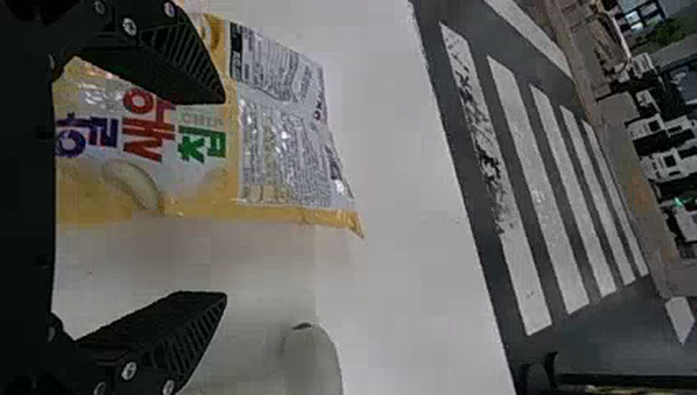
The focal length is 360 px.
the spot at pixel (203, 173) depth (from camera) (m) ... 0.23
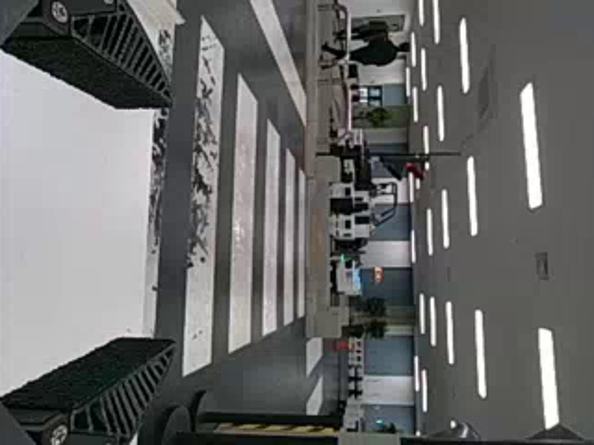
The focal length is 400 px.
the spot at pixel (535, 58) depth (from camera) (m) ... 3.82
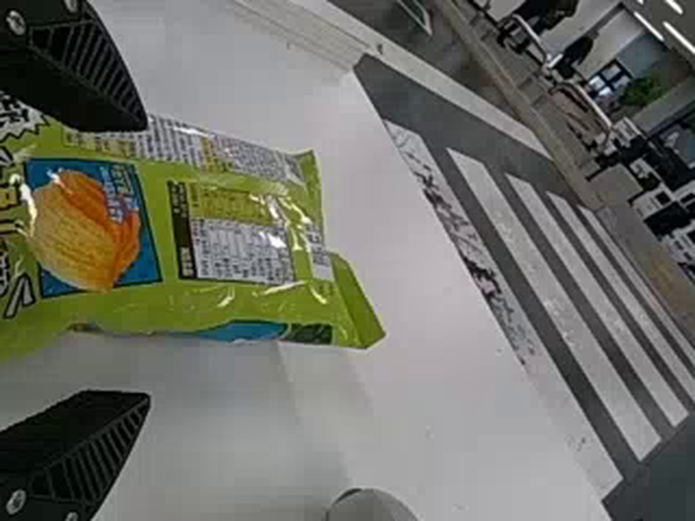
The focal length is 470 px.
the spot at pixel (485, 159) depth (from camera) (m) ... 3.98
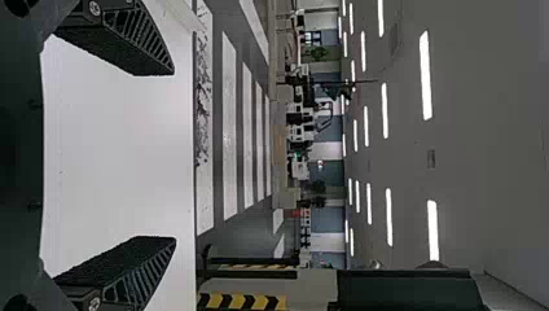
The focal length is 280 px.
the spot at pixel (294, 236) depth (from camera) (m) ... 12.61
